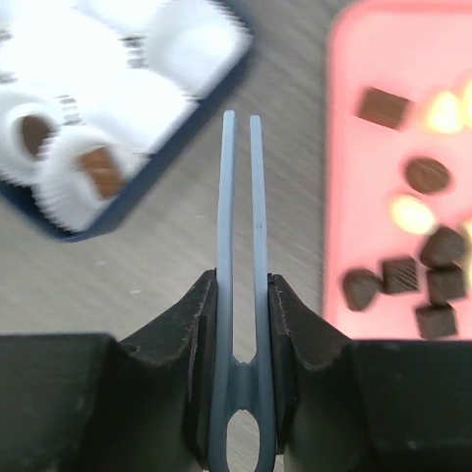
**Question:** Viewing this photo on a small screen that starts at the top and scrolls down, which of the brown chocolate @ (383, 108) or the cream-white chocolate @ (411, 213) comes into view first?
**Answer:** the brown chocolate

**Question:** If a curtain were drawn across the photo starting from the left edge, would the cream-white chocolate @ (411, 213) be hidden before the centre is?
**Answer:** no

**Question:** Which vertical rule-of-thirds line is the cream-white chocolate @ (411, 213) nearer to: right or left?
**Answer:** right

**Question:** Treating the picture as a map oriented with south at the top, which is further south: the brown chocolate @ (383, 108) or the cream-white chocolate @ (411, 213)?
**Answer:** the brown chocolate

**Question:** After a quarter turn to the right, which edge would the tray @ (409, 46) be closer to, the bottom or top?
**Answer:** bottom

